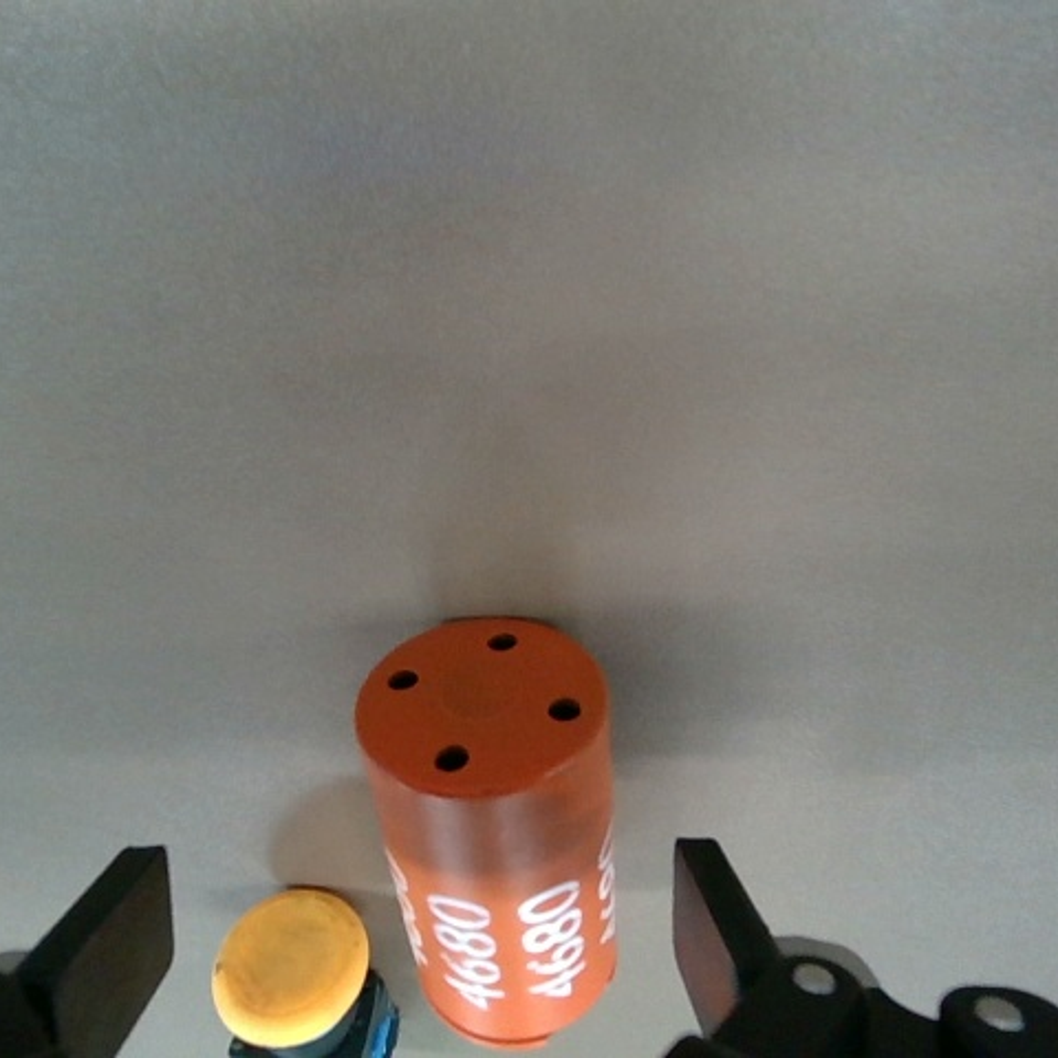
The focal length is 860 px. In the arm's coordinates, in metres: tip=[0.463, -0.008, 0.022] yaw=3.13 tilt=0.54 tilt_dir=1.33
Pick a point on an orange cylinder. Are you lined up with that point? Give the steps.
Orange cylinder: pixel (486, 715)
Where the gripper would land: (427, 861)
Gap right in the image ≈ 0.011 m
Gap up in the image ≈ 0.034 m
Image right, in the arm's axes = (cos(yaw), sin(yaw)) = (cos(3.13), sin(3.13)) = (-1.000, 0.012)
Image up, in the arm's axes = (-sin(yaw), cos(yaw)) = (-0.012, -1.000)
Move = gap right * image right + gap up * image up = 0.011 * (-1.000, 0.012) + 0.034 * (-0.012, -1.000) = (-0.011, -0.034) m
New position = tip + move = (0.463, -0.008) + (-0.011, -0.034) = (0.452, -0.042) m
Length of the move = sqrt((-0.011)^2 + (-0.034)^2) = 0.036 m
Lined up (within 0.02 m)? 0.036 >= 0.02, so no
